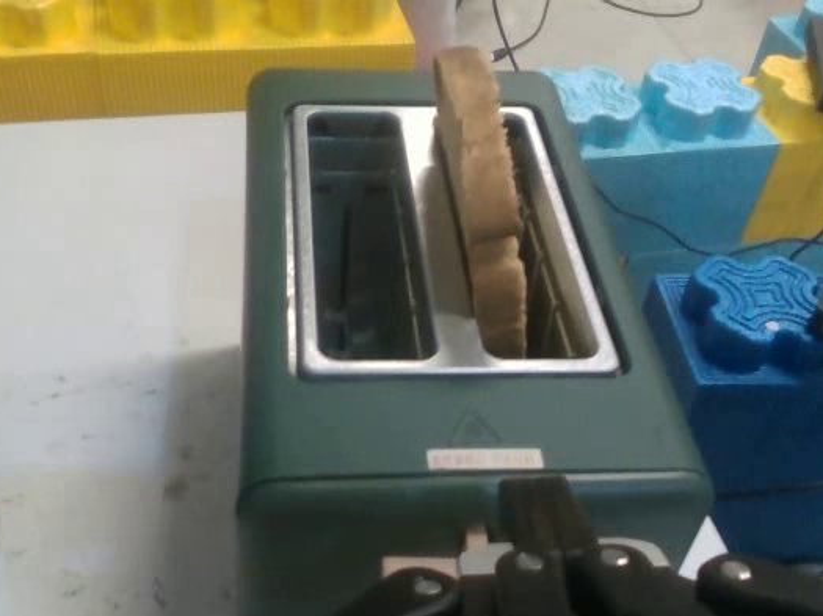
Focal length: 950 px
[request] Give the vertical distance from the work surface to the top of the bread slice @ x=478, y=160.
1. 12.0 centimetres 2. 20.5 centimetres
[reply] 2. 20.5 centimetres
